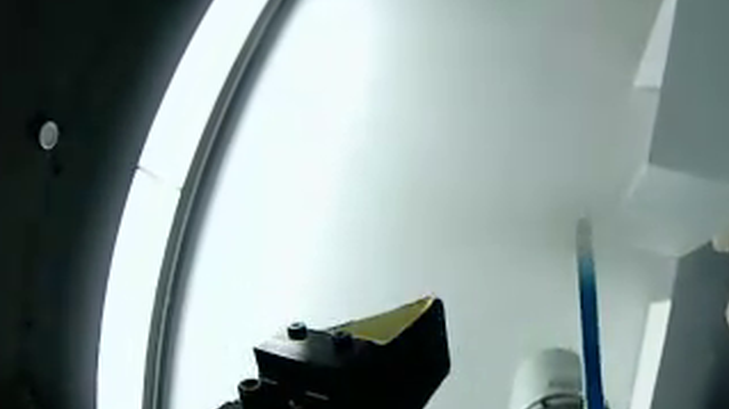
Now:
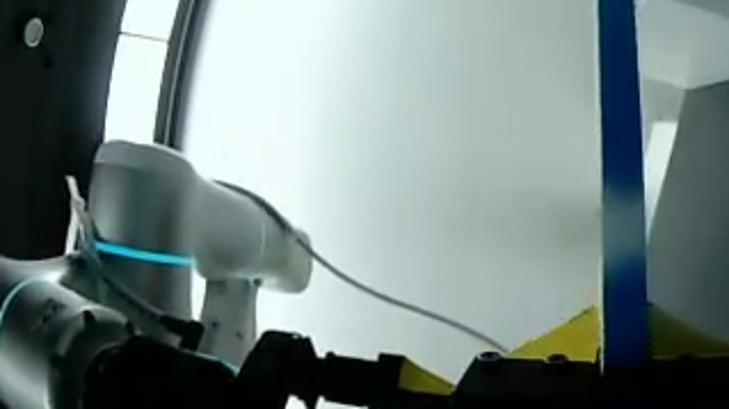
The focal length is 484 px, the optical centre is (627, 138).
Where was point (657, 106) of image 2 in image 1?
[651, 287]
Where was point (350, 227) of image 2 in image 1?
hidden
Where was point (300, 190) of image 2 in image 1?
hidden
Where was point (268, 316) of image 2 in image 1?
out of view
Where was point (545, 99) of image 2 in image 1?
[543, 285]
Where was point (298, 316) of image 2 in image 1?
out of view
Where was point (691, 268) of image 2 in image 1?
[692, 398]
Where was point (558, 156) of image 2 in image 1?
[557, 338]
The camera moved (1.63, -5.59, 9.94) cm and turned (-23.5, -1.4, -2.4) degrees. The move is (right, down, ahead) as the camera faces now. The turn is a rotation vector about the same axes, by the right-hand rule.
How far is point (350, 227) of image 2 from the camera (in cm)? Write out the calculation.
In image 1: hidden, so can't triangulate
Depth: about 147.5 cm
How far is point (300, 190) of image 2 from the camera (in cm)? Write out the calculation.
In image 1: hidden, so can't triangulate
Depth: about 144.5 cm
